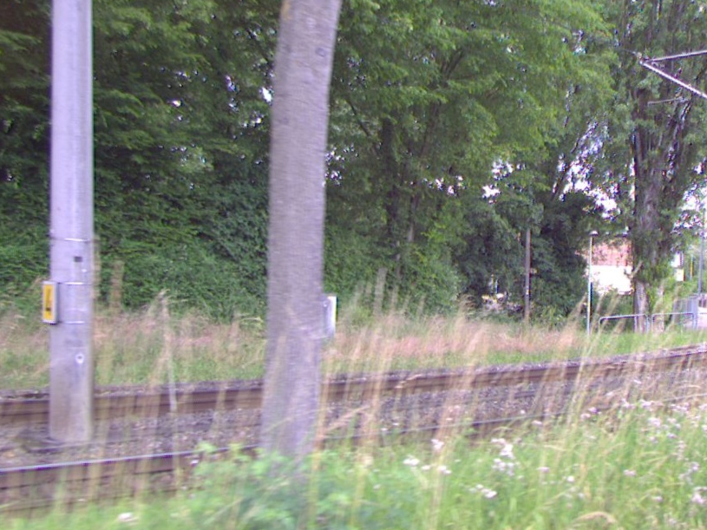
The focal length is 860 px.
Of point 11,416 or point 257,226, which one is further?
point 257,226

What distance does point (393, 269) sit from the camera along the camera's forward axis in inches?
933

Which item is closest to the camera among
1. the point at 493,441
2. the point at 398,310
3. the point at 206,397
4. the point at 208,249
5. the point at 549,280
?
the point at 493,441

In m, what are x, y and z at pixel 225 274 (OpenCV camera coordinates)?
(-2.82, 0.23, 19.51)

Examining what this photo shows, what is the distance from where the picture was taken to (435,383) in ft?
43.8

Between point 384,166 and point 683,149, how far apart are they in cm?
1537

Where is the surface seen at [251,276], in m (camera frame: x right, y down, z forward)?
(-2.34, 0.26, 20.31)

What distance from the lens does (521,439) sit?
8.28 m

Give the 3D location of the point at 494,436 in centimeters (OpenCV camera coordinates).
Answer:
(163, 190, 973)

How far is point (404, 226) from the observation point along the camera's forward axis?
23.6 meters

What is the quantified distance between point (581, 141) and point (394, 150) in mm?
22469

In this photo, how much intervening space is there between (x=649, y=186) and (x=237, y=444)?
93.9 feet

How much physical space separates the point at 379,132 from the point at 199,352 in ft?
31.9

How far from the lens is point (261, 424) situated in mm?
9538

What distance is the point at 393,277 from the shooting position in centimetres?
2364

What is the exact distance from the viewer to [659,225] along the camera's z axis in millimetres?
32684

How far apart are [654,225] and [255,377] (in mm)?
23772

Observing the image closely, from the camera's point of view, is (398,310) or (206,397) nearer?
(206,397)

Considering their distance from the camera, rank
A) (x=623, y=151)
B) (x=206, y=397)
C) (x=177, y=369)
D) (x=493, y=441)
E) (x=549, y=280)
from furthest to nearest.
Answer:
(x=549, y=280)
(x=623, y=151)
(x=177, y=369)
(x=206, y=397)
(x=493, y=441)

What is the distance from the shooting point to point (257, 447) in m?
8.33

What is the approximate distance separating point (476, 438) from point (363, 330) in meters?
9.91

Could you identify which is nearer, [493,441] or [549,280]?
[493,441]

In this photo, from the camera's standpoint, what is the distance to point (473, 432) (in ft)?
32.5
